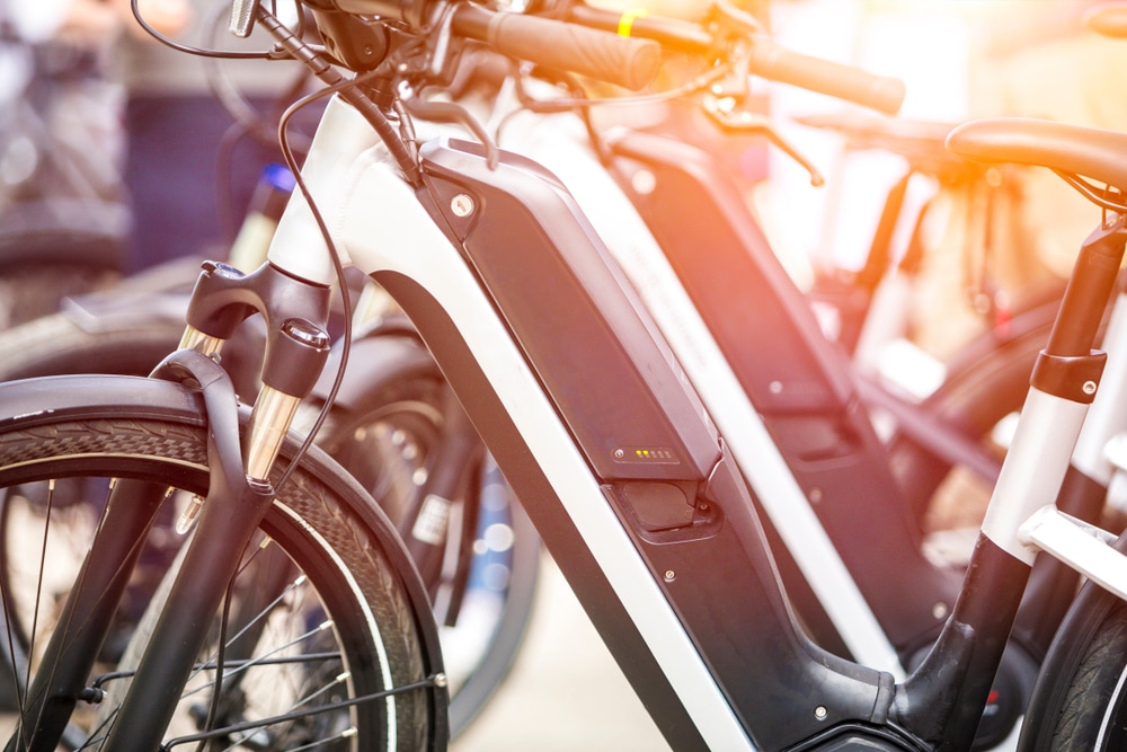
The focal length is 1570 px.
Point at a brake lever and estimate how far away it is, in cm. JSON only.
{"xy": [755, 125], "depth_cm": 132.4}
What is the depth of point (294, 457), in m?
1.104
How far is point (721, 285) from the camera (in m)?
1.464
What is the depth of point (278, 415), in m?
1.075
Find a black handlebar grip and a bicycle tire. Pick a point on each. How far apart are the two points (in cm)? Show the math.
Black handlebar grip: at (826, 77), depth ≈ 125.2 cm
Bicycle tire: at (496, 538), depth ≈ 166.4 cm
Offset across the image ≈ 49.8 cm
Depth offset = 166.4 − 125.2 = 41.2 cm
Distance = √(offset across the image² + depth offset²) = √(49.8² + 41.2²) = 64.6 cm
